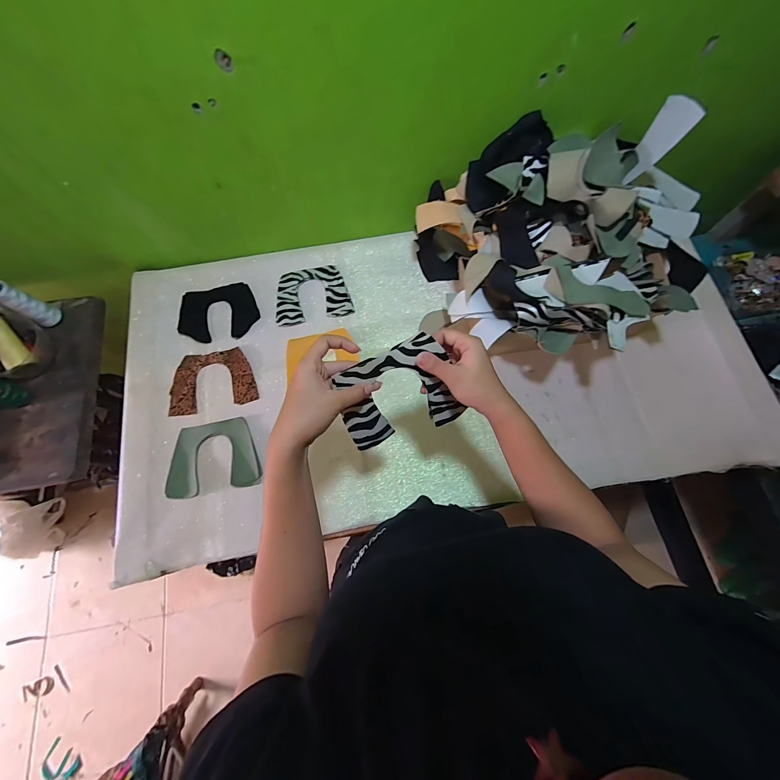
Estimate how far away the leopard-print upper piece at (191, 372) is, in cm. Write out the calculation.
Edges: (169, 390), (253, 374)
Physical size ≈ 16.7 cm
Apparent size = sqrt((253 - 169)^2 + (390 - 374)^2) = 86 px
Focal length ≈ 340 px
Distance from the camera = focal length * physical size / apparent size = 340 * 16.7 / 86 = 66.0 cm
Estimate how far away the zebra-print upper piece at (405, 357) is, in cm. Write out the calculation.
Edges: (334, 386), (445, 350)
Physical size ≈ 13.7 cm
Apparent size = sqrt((445 - 334)^2 + (386 - 350)^2) = 117 px
Distance from the camera = focal length * physical size / apparent size = 340 * 13.7 / 117 = 39.8 cm
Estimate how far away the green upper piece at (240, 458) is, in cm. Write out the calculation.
Edges: (165, 483), (260, 464)
Physical size ≈ 17.3 cm
Apparent size = sqrt((260 - 165)^2 + (483 - 464)^2) = 97 px
Distance from the camera = focal length * physical size / apparent size = 340 * 17.3 / 97 = 60.6 cm
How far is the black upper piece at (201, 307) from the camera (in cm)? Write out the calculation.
Edges: (177, 326), (259, 311)
Physical size ≈ 17.4 cm
Apparent size = sqrt((259 - 177)^2 + (326 - 311)^2) = 83 px
Distance from the camera = focal length * physical size / apparent size = 340 * 17.4 / 83 = 71.3 cm
